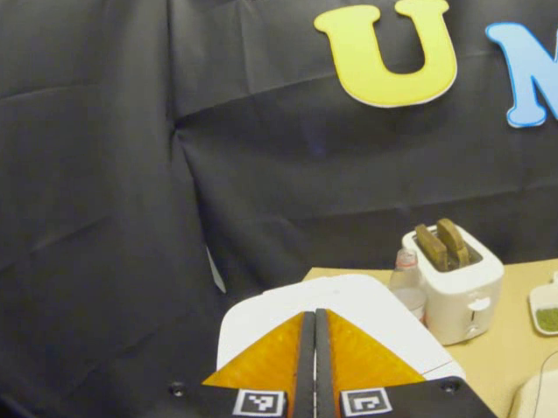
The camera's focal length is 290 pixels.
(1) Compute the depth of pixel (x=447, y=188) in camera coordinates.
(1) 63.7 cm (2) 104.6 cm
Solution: 1
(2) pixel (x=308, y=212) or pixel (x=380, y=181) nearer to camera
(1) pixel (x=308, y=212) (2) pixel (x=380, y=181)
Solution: 2
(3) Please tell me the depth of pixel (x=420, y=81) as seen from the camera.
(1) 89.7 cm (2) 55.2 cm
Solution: 2
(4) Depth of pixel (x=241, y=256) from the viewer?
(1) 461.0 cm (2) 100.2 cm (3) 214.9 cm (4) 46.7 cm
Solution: 2
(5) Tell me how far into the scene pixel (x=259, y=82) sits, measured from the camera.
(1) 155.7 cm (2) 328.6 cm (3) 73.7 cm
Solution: 3
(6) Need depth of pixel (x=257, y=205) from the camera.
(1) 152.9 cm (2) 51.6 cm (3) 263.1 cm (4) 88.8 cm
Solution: 4
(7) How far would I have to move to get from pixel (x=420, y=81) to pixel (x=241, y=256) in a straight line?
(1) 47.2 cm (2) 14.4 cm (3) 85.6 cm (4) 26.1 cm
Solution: 3
